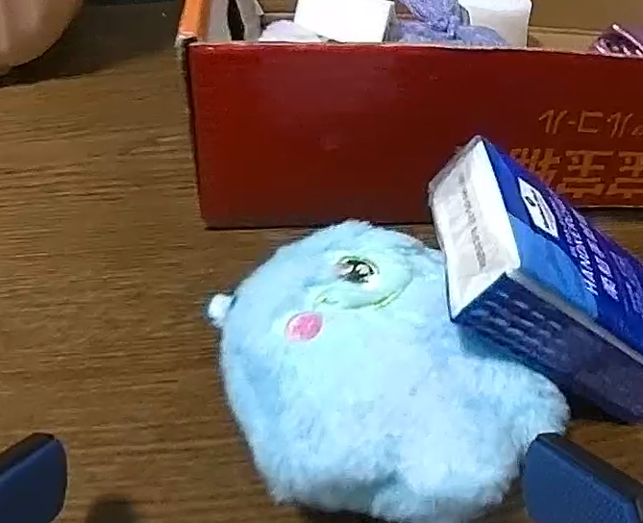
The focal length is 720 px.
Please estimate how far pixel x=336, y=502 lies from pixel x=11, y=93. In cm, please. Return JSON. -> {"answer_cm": 30.1}
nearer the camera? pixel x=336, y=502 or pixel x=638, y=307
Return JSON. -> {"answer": "pixel x=336, y=502"}
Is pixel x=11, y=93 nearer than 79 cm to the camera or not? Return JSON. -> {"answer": true}
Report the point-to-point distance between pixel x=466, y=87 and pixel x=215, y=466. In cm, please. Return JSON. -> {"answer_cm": 14.0}
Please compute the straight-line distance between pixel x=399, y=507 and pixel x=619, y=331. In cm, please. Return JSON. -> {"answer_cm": 6.7}
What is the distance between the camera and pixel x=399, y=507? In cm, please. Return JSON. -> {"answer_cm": 15.0}
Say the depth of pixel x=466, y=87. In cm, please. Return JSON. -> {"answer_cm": 22.6}
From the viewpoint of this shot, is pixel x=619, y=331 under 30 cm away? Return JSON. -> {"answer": true}
